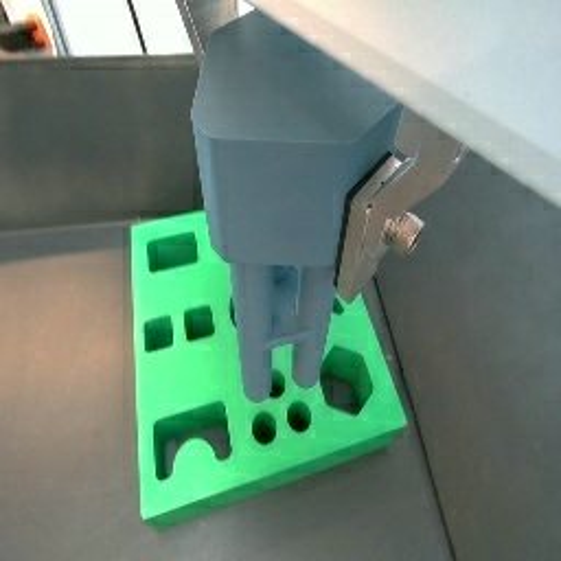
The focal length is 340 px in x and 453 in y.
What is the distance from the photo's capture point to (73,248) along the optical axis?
423 mm

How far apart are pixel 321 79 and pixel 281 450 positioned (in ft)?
0.766

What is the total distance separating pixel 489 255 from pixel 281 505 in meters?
0.272

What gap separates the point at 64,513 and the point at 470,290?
0.412m

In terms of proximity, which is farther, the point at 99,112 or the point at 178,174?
the point at 178,174

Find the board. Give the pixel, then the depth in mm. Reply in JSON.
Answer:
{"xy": [176, 373], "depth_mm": 310}

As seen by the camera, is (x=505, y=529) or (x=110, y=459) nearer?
(x=505, y=529)

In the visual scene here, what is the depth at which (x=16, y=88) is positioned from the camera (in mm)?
355

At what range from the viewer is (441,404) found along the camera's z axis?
13.28 inches

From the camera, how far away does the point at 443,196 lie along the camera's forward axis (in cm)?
38.8

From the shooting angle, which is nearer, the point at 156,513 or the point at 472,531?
the point at 156,513

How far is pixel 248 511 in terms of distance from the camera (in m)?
0.309

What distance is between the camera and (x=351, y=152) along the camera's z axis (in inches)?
4.25

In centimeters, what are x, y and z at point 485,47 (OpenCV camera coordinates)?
(3.8, -3.1, 6.1)

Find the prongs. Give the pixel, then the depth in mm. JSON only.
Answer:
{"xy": [305, 362], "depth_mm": 211}

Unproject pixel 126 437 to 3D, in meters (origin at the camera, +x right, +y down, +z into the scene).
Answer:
(-0.144, 0.114, 0.330)

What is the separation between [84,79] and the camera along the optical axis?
36.0cm

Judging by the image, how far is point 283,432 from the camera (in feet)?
0.962

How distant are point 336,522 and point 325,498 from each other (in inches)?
0.69
